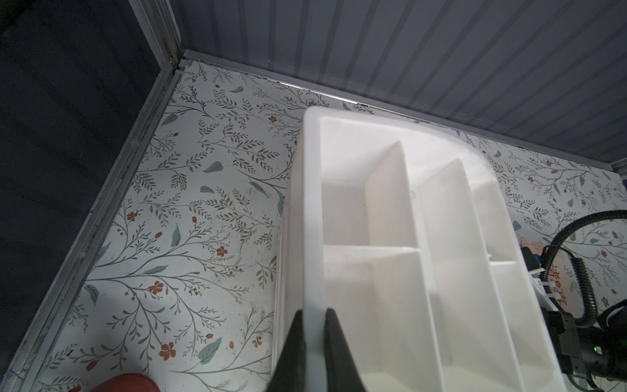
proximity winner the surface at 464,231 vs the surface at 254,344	surface at 464,231
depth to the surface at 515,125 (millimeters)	559
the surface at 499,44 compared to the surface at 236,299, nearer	surface at 236,299
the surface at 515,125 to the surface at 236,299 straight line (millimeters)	740
